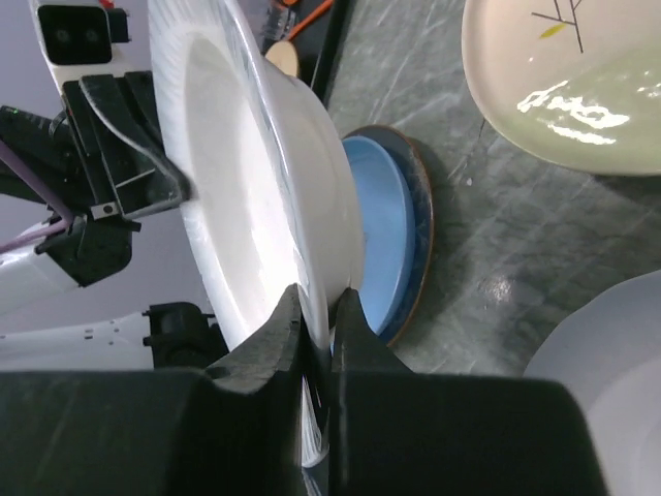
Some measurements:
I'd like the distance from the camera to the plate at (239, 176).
Approximately 230 mm.
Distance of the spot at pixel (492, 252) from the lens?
Approximately 270 mm.
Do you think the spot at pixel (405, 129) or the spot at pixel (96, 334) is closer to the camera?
The spot at pixel (405, 129).
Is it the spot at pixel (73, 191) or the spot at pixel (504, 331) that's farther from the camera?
The spot at pixel (73, 191).
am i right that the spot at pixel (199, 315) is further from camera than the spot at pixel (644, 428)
Yes.
